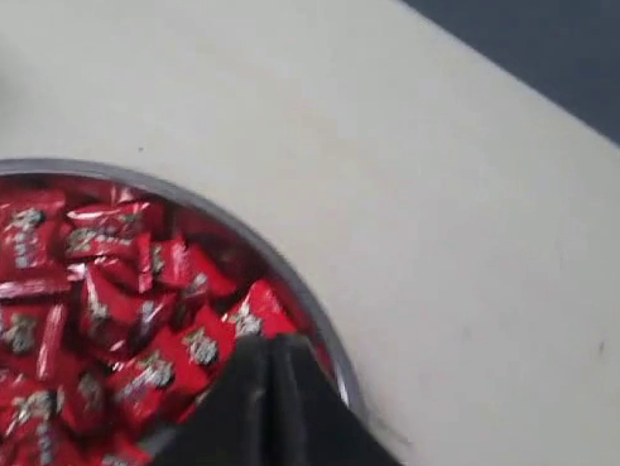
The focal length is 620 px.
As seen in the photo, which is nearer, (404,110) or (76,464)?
(76,464)

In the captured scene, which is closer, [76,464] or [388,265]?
[76,464]

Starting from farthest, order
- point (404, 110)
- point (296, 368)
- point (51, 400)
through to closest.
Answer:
point (404, 110), point (51, 400), point (296, 368)

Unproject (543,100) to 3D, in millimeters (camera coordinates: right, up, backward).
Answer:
(173, 99, -473)

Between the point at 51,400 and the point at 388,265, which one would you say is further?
the point at 388,265

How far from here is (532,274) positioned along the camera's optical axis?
1.223 feet

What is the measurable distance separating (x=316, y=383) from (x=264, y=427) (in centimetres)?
1.3

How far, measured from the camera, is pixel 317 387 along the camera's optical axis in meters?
0.10

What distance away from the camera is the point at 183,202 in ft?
0.91

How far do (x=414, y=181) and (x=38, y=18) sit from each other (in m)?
0.24

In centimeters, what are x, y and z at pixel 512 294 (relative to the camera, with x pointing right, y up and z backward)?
(11.3, -3.4, -35.9)

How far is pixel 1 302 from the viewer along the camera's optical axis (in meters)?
0.24

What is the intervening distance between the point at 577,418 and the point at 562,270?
0.09 m

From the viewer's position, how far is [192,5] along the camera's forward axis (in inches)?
15.83

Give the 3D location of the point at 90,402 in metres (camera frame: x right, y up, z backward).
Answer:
(-0.080, -0.061, -0.225)

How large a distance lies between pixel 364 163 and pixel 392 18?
15.2cm

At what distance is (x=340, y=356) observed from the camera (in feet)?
0.86

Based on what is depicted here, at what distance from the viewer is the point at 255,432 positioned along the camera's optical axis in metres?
0.08

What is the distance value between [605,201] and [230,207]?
0.26 metres

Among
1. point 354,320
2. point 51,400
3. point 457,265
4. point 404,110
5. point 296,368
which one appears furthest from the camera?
point 404,110

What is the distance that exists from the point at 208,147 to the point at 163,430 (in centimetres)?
15.6

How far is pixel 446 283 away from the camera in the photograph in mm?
348

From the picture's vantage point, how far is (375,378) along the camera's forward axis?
303 mm
